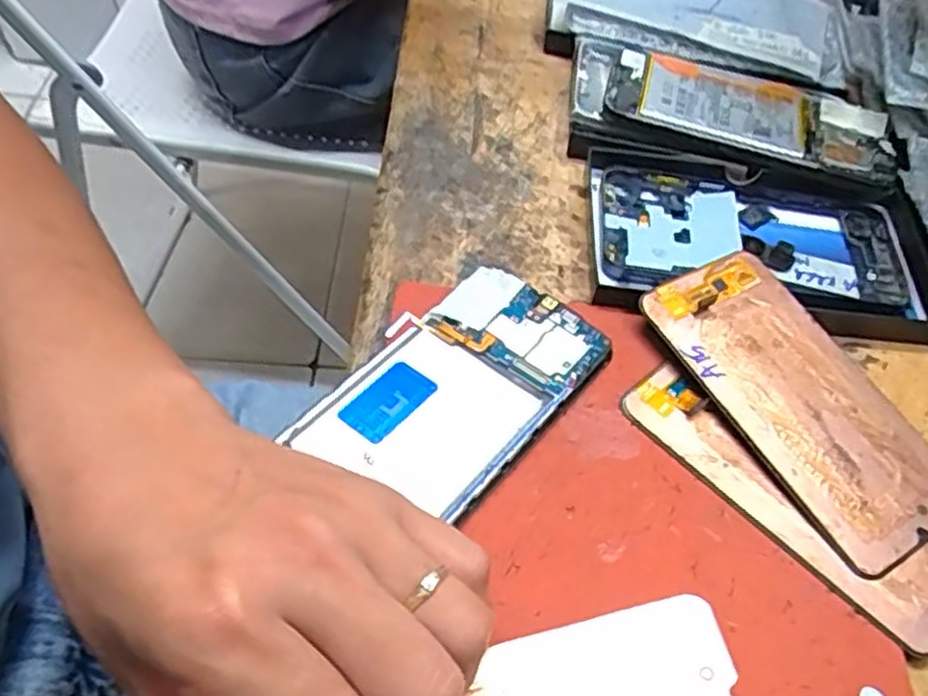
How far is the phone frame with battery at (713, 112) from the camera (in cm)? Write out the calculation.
Edges: (570, 90), (893, 145)
Physical size ≈ 18.4 cm
Size in the image = √((893 - 570)² + (145 - 90)²) = 328 px
Focal length ≈ 750 px
Depth = focal length × physical size / size in the image = 750 × 18.4 / 328 = 42.1 cm
